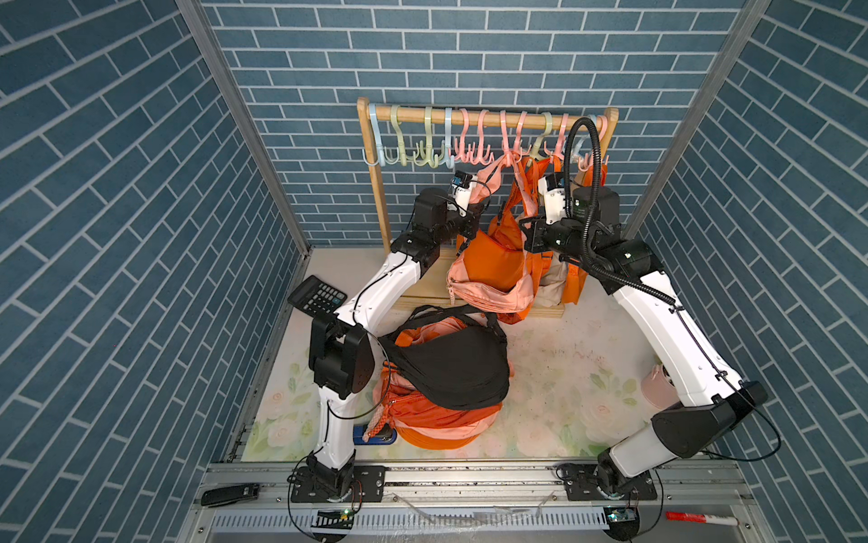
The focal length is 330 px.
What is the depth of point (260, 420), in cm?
84.8
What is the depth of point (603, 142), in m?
0.71
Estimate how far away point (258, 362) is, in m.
0.99
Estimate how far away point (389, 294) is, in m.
0.58
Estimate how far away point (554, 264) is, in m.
0.94
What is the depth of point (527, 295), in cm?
79.6
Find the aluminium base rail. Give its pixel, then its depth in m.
(709, 502), 0.746 m
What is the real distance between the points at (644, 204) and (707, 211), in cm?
25.4
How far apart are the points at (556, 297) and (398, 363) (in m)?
0.48
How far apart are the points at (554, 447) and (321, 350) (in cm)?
61.7
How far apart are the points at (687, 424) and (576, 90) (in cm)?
78.8
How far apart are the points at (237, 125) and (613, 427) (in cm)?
125.1
